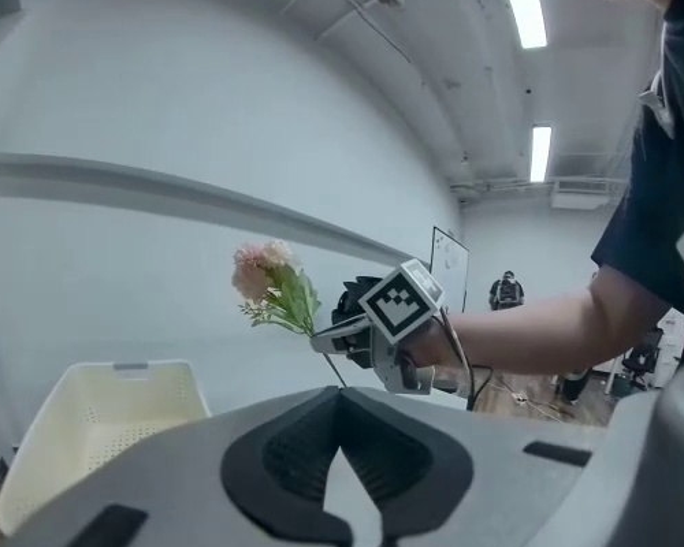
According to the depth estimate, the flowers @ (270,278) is 0.27 metres from the camera.
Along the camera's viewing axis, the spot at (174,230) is 0.84 metres out.
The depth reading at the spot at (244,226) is 1.10 metres.
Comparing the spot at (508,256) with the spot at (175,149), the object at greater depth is the spot at (508,256).
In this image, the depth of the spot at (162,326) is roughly 0.79 metres.
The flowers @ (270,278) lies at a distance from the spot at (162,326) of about 0.96 metres.
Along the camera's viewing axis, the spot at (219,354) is 0.70 metres out.
